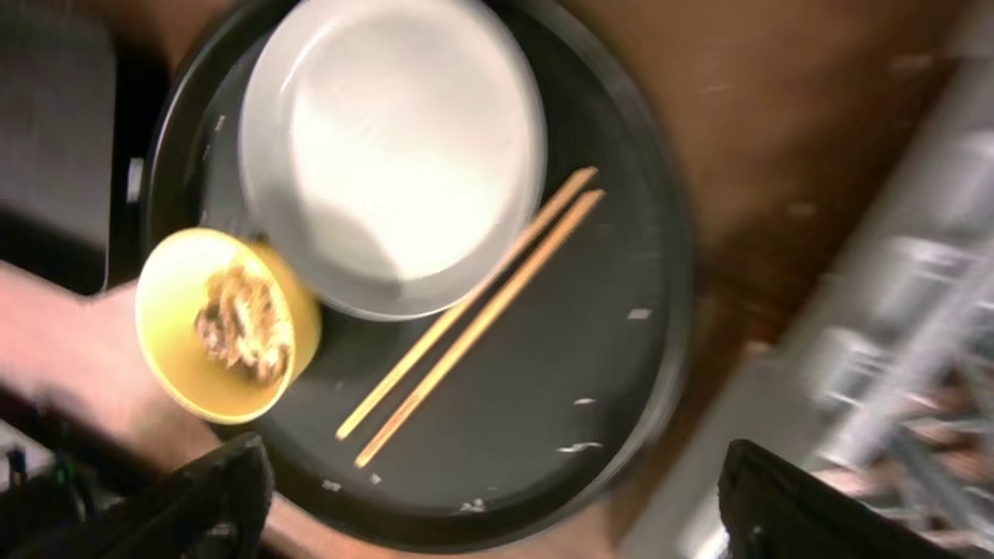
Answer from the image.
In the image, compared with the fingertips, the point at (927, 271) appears higher.
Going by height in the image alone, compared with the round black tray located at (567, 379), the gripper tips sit lower.
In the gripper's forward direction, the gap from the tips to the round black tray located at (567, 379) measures 0.175 m.
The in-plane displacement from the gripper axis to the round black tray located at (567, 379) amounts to 0.043 m to the right and 0.107 m down.
